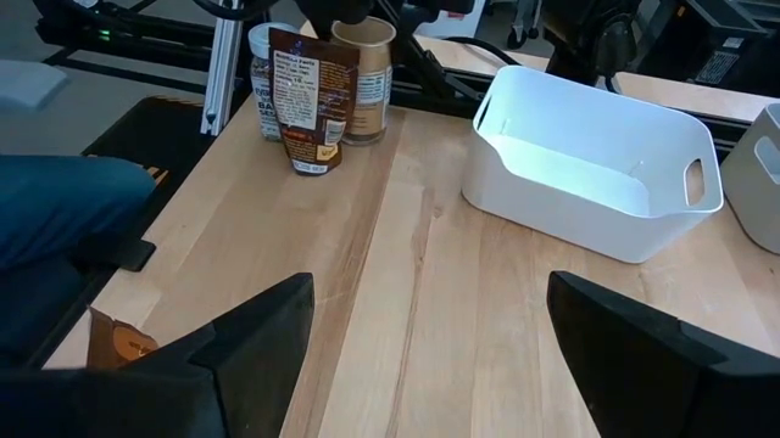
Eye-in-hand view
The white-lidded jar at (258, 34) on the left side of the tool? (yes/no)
Yes
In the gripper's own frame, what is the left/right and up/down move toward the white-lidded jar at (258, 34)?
Left: 0.124 metres, then up: 0.087 metres
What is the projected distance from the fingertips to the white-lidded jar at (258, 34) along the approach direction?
0.270 metres
